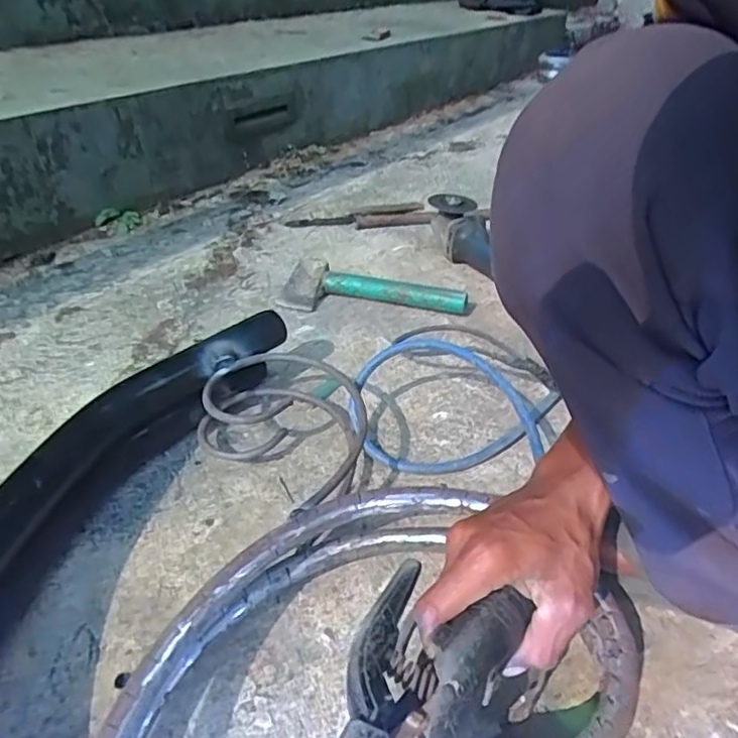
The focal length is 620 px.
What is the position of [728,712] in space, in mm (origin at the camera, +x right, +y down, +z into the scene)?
(255, 243, 440)

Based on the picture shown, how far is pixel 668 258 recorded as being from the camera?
0.653 ft

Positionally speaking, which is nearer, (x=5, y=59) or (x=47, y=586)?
(x=47, y=586)

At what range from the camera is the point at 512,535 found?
0.339m

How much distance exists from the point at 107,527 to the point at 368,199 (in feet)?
3.104

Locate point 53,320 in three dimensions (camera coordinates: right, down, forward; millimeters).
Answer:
(-436, -68, 861)

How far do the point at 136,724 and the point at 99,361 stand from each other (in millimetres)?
492

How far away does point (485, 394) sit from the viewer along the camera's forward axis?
0.749m

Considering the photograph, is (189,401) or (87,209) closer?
(189,401)

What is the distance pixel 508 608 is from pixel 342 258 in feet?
2.646

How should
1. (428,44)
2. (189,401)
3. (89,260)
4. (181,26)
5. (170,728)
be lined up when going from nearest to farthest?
1. (170,728)
2. (189,401)
3. (89,260)
4. (181,26)
5. (428,44)

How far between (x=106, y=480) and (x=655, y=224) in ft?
1.780

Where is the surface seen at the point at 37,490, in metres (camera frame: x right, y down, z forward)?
(-0.252, 0.092, 0.473)

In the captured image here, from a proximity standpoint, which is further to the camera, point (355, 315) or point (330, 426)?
point (355, 315)

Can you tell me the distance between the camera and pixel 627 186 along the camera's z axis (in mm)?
192

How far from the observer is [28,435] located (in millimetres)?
667

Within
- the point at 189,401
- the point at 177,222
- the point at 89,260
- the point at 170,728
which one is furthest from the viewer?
the point at 177,222

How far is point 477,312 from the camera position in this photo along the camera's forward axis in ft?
2.993

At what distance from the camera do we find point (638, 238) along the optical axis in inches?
7.77

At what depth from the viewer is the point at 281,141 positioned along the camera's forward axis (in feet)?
4.777

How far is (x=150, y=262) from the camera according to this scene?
3.348 ft

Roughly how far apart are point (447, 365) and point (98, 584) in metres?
0.463

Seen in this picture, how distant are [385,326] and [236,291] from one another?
241 millimetres
